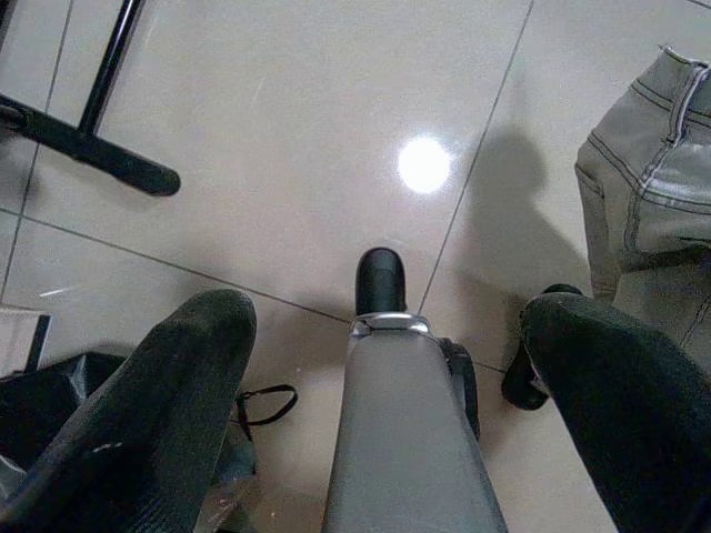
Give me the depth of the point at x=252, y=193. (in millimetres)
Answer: 632 mm.
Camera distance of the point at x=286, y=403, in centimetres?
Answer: About 67 cm.
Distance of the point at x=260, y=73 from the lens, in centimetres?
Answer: Somewhere near 61 cm.
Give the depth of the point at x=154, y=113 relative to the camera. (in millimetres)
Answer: 610 mm.
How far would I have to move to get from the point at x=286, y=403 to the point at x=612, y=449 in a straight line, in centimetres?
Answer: I'd say 64 cm.
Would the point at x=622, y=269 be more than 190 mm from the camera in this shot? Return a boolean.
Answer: True
